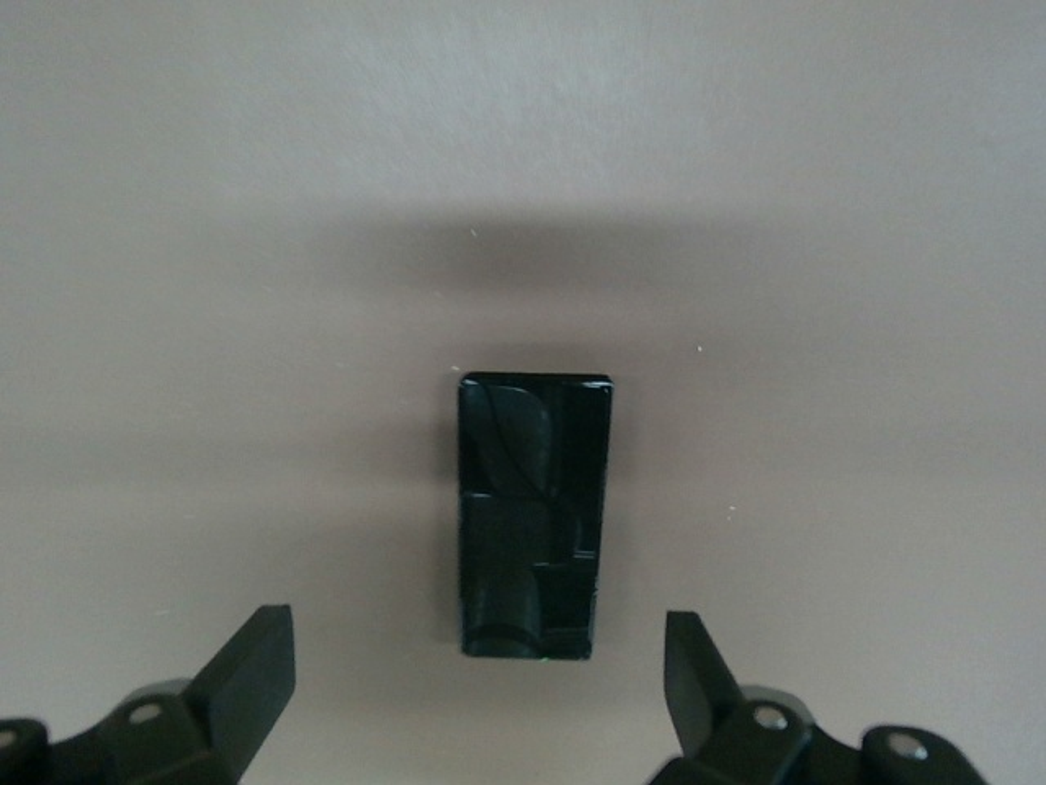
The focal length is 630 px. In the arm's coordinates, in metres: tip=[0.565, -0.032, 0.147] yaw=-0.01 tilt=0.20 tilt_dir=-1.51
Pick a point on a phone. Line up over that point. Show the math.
Phone: pixel (535, 512)
Where the gripper would land: (496, 431)
Offset right in the picture: about 0.017 m
Offset up in the picture: about -0.043 m
Picture right, in the arm's axes = (cos(yaw), sin(yaw)) = (cos(-0.01), sin(-0.01)) = (1.000, -0.010)
Picture up, in the arm's axes = (-sin(yaw), cos(yaw)) = (0.010, 1.000)
Move = offset right * picture right + offset up * picture up = 0.017 * (1.000, -0.010) + (-0.043) * (0.010, 1.000) = (0.017, -0.043) m
Target = tip + move = (0.565, -0.032) + (0.017, -0.043) = (0.582, -0.075) m
Length of the move = sqrt(0.017^2 + (-0.043)^2) = 0.046 m
Lined up before the move (within 0.02 m)? 0.046 >= 0.02, so no
